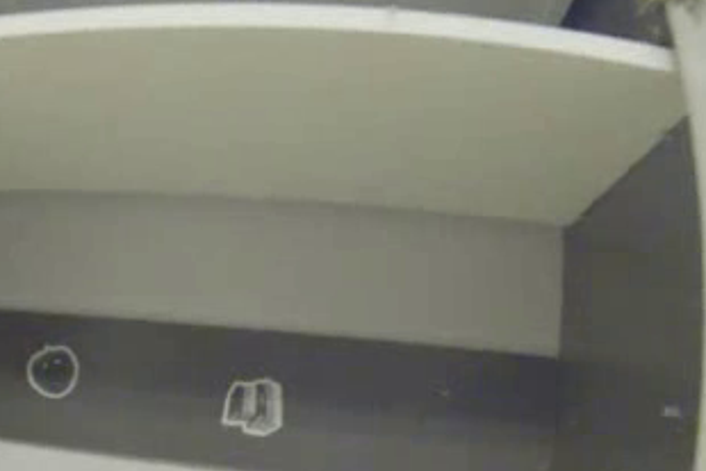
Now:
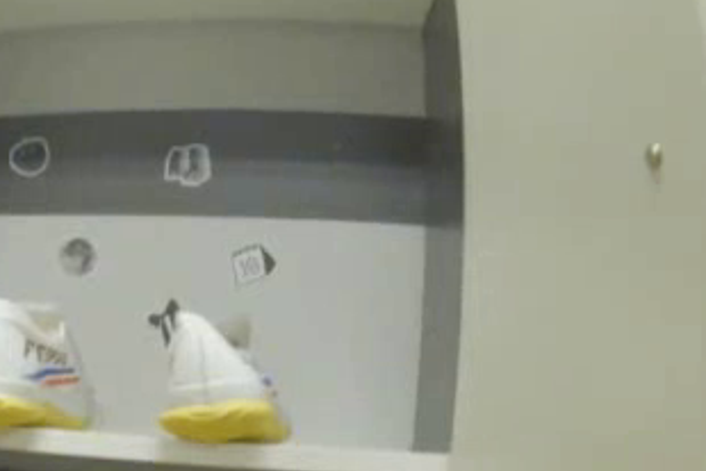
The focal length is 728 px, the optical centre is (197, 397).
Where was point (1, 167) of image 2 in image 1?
[17, 380]
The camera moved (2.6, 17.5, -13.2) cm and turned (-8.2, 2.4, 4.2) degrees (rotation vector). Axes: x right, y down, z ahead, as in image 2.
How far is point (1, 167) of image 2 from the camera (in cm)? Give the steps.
Same point in image 1: (17, 380)
Lens distortion: too large to triangulate
Depth ≈ 67.6 cm
